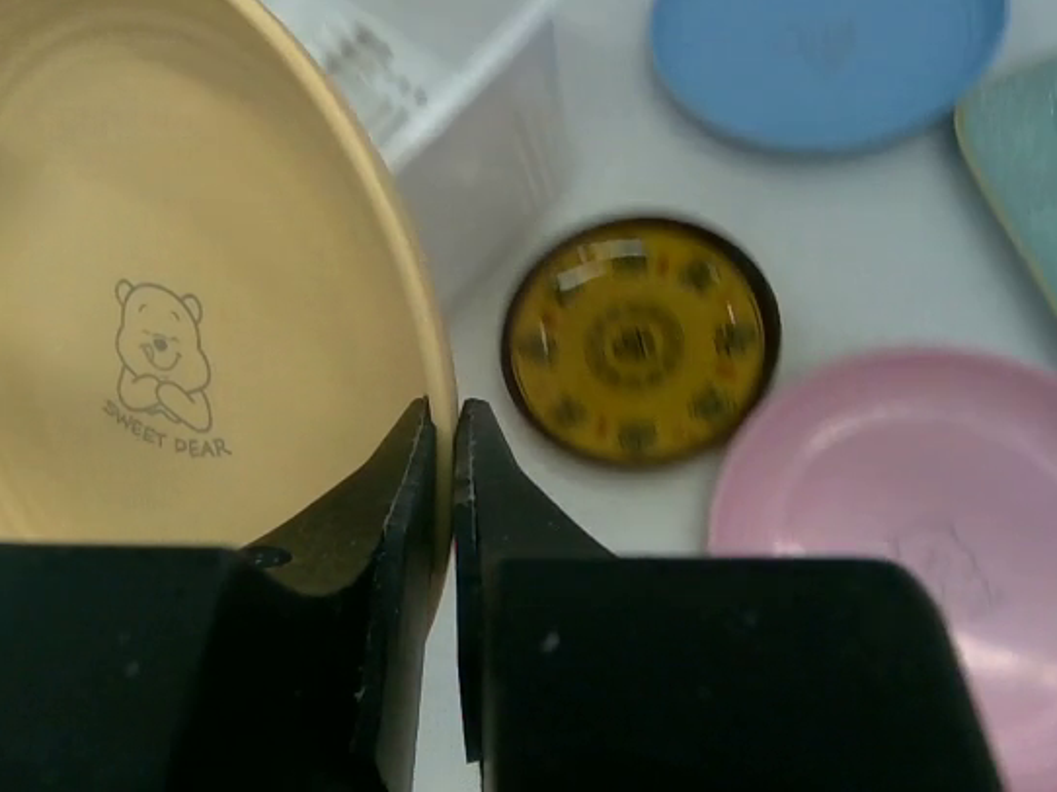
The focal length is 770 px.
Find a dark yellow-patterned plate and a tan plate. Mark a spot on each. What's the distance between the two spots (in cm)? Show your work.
Dark yellow-patterned plate: at (644, 324), depth ≈ 41.0 cm
Tan plate: at (151, 315), depth ≈ 18.9 cm
Difference in the image plane ≈ 16.9 cm
Depth difference = 41.0 − 18.9 = 22.1 cm
Total distance = √(difference in the image plane² + depth difference²) = √(16.9² + 22.1²) = 27.8 cm
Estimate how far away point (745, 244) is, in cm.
41.5
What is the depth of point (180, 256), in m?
0.180
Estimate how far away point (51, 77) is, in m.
0.176
